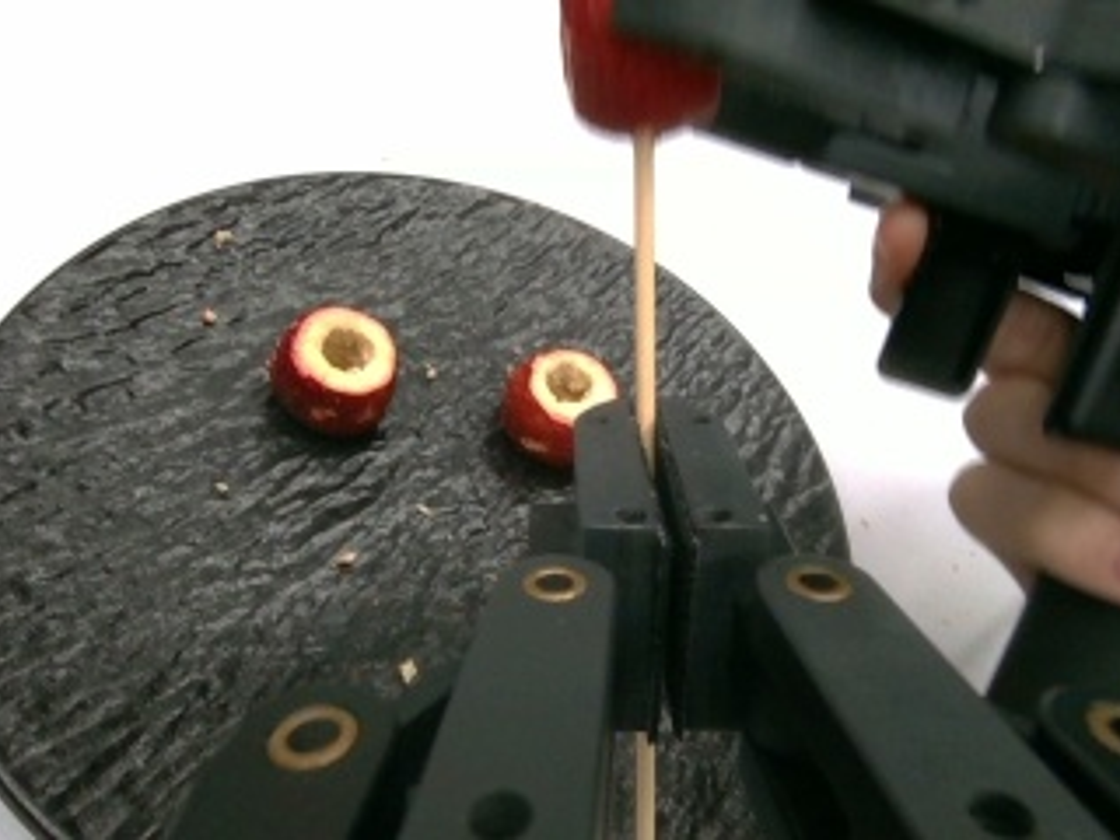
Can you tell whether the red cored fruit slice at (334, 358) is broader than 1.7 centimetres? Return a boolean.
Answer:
true
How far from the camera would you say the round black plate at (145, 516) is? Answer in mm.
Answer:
It's roughly 156 millimetres from the lens.
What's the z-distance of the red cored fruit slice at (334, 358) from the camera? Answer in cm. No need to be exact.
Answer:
That's 19 centimetres.
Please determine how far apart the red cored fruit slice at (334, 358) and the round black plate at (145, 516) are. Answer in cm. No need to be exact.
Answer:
About 6 centimetres, straight-line.
